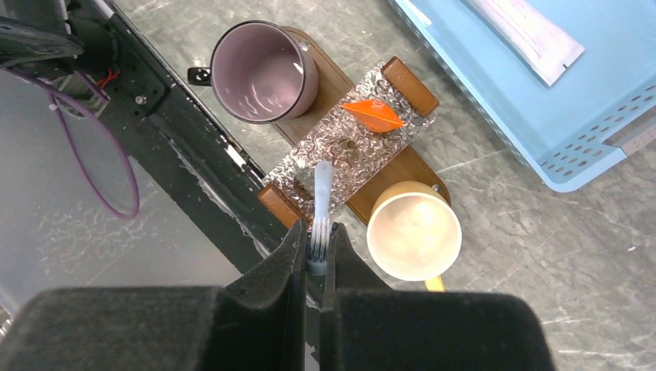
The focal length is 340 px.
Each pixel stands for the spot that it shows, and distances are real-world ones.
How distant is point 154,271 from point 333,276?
50.2cm

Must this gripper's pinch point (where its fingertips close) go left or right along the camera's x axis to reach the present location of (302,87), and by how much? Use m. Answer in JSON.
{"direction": "left", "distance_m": 0.022}

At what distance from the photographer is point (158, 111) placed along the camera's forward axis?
1.444ft

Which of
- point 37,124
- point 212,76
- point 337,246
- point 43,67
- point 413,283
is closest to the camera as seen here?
point 337,246

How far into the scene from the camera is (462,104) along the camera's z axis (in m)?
0.383

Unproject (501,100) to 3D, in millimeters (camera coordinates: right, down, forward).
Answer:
(187, -94, 373)

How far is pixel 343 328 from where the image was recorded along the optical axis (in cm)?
3.1

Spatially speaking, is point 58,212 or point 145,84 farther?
point 58,212

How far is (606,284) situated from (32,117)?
2.585ft

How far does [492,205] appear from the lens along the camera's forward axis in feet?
1.318

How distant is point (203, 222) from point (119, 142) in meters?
0.157

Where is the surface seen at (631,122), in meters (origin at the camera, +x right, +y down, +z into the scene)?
(0.291, -0.060, 0.325)

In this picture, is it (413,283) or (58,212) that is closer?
(413,283)

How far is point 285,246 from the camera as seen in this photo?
0.354 feet

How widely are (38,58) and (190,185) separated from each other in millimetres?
303

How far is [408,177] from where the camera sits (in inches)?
15.06

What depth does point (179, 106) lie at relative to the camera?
0.435 metres

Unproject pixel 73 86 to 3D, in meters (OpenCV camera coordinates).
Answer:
(-0.337, -0.126, 0.430)

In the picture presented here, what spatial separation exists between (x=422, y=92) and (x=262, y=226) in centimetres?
27.2

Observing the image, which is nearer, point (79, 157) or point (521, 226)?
point (521, 226)

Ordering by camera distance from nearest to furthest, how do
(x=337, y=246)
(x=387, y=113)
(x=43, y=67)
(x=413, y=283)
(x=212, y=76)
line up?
(x=337, y=246)
(x=387, y=113)
(x=212, y=76)
(x=43, y=67)
(x=413, y=283)

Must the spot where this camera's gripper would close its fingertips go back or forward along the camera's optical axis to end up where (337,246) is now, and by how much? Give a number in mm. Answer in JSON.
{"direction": "back", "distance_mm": 43}

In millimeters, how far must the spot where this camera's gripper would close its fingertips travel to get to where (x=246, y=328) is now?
108

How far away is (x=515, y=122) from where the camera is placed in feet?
1.232

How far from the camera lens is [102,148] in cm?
46.2

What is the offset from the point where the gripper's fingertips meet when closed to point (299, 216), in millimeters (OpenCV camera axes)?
(-29, 14, 193)

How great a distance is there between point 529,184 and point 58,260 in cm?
68.2
